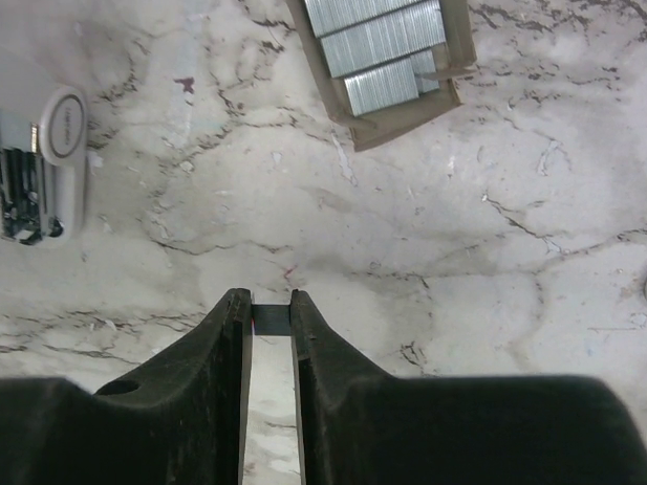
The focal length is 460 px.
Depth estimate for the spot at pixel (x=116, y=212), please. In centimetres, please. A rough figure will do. 17 cm
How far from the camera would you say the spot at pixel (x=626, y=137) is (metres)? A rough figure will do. 0.15 m
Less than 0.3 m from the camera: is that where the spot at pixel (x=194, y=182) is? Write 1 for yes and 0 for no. 1
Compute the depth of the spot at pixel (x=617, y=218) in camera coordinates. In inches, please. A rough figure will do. 6 in
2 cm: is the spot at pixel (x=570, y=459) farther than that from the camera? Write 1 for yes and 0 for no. 1
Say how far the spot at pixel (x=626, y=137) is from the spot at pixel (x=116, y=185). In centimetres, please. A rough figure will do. 17 cm
